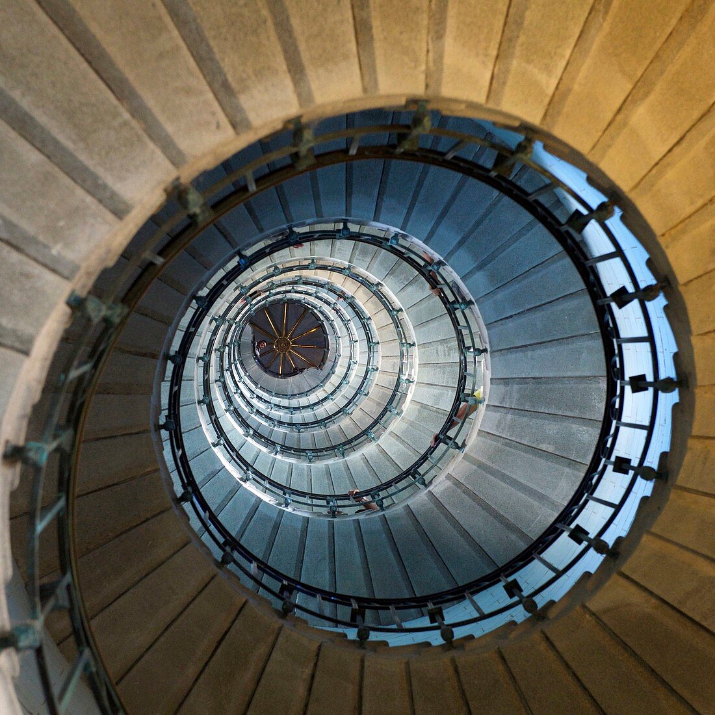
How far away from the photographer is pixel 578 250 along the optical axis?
5.43m

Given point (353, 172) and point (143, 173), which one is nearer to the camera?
point (143, 173)

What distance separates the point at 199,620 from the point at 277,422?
10281 millimetres

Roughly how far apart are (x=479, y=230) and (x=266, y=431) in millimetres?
10065

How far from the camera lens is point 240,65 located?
296cm

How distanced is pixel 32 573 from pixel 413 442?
969 cm

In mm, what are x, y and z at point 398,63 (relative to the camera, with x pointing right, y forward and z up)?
(296, 3252, 2111)

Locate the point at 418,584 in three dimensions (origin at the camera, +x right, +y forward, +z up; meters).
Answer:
(1.21, 9.03, -4.53)

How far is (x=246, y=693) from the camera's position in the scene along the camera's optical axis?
5.27m

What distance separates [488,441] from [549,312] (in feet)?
8.82

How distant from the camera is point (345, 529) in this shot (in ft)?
33.6

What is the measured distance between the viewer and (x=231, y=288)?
406 inches

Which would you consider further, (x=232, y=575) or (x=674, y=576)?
(x=232, y=575)

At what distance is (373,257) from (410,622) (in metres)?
7.52

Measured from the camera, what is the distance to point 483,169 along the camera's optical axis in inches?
183

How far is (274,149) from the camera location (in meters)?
5.75

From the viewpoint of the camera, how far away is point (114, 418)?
562cm

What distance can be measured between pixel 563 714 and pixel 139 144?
21.9ft

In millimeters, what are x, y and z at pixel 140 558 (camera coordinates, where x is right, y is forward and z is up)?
(-2650, 5523, -2444)

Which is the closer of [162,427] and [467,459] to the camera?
[162,427]

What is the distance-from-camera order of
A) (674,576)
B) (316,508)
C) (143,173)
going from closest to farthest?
(143,173) < (674,576) < (316,508)

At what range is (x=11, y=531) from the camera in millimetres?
4645

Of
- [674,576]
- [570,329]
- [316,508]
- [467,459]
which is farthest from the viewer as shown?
[316,508]
